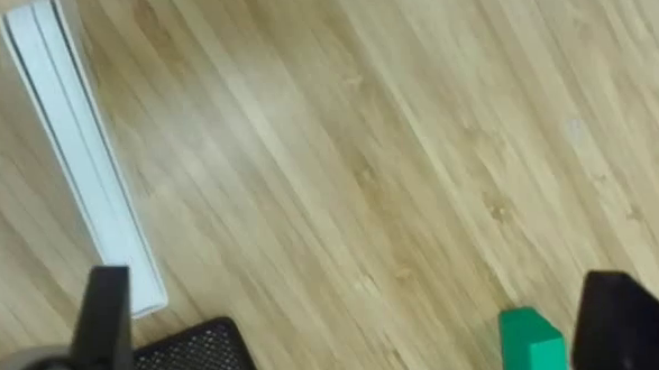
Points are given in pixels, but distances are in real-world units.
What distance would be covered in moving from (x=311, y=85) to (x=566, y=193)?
120mm

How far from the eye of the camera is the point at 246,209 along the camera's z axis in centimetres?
33.4

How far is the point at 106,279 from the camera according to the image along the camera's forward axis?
0.467 feet

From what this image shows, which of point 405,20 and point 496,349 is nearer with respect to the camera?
point 405,20

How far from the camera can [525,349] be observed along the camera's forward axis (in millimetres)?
351

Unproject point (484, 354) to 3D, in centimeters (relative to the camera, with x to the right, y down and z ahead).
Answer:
(6.7, 7.6, 37.9)

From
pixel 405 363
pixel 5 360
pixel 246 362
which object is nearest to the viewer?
pixel 5 360

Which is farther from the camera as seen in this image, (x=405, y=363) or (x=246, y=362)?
(x=405, y=363)

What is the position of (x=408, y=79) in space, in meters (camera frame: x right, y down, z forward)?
(0.030, -0.042, 0.333)

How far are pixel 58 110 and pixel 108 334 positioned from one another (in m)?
0.099

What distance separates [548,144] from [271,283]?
0.127 meters

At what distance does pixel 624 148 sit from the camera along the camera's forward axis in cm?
36.4

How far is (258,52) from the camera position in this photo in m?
0.316

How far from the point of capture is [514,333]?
0.362m

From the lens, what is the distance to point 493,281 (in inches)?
14.50

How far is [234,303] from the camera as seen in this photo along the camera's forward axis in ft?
1.132

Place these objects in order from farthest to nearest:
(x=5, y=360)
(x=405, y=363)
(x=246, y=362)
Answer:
1. (x=405, y=363)
2. (x=246, y=362)
3. (x=5, y=360)

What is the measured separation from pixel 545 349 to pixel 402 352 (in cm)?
5.9

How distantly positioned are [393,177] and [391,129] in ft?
0.067

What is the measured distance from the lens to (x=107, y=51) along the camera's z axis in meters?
0.303

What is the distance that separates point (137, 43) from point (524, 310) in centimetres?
20.2

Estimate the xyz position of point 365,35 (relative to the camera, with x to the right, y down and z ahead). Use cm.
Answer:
(1.3, -5.8, 32.4)

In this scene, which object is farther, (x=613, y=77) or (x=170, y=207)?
(x=613, y=77)
